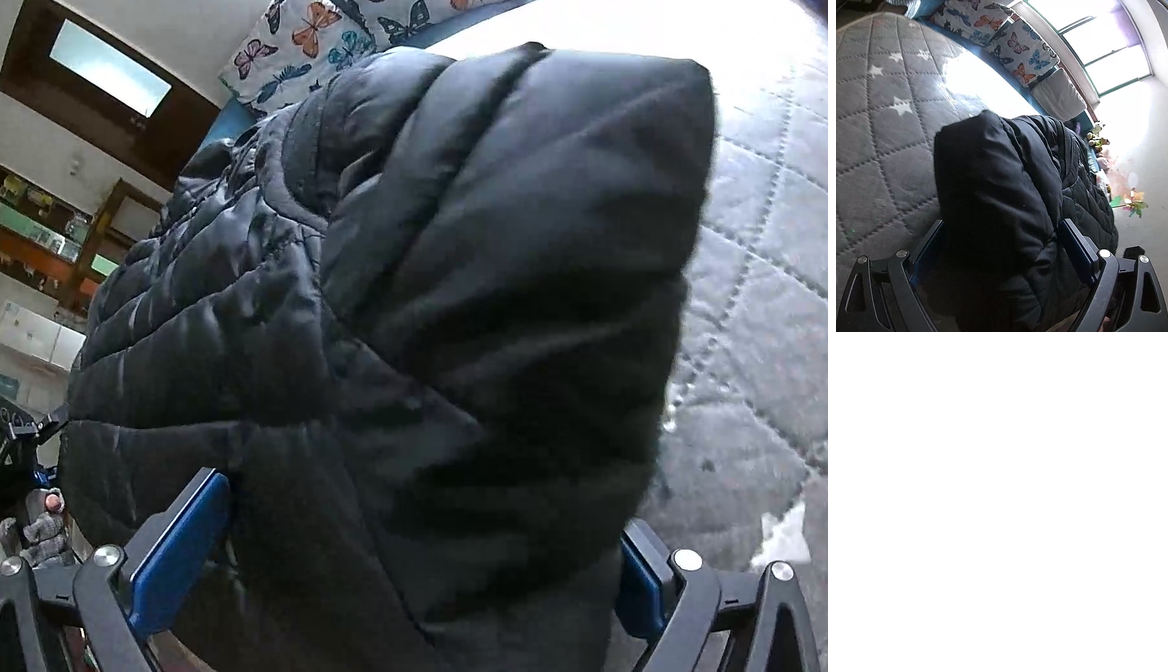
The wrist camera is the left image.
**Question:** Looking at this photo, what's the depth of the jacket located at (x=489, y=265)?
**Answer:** 6.3 centimetres

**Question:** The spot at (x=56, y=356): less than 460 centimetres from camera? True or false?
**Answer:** true

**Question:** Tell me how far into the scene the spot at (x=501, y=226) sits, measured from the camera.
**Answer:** 6.2 centimetres

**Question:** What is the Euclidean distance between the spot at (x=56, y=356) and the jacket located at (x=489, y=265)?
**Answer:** 400.8 centimetres

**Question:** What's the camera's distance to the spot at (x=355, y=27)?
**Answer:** 135.8 centimetres

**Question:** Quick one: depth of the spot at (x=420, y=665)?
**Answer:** 6.6 centimetres

